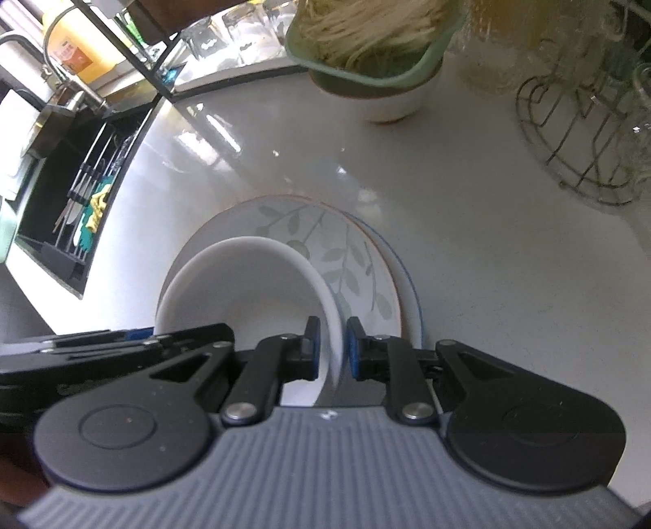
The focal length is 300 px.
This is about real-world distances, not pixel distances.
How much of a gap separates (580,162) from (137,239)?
0.49 m

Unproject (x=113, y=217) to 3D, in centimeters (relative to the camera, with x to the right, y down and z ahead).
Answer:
(-31.1, -4.7, 35.1)

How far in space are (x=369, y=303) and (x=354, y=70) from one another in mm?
172

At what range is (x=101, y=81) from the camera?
0.55m

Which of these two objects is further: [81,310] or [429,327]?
[81,310]

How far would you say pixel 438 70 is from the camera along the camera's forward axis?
19.2cm

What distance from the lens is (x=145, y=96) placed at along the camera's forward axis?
0.46 metres

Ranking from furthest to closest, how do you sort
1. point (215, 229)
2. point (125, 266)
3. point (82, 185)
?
point (82, 185) > point (125, 266) > point (215, 229)

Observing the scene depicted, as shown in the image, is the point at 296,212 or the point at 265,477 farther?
the point at 296,212

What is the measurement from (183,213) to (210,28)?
0.918ft

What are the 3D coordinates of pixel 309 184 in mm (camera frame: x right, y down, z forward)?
(-18, -59, 269)

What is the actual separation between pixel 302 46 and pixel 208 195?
18.0 cm

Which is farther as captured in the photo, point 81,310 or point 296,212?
point 81,310

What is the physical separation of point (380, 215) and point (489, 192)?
95mm

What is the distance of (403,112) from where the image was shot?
9.24 inches

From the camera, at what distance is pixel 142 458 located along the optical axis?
3.5cm

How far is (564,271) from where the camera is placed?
183mm

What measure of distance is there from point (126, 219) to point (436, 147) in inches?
15.11

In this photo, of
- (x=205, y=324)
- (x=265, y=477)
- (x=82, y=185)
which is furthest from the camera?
(x=82, y=185)

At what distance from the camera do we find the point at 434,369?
0.08 metres

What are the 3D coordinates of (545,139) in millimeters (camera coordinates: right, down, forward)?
(205, -105, 217)

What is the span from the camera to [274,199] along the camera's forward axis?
0.22 m

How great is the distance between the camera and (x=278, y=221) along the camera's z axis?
0.731 ft
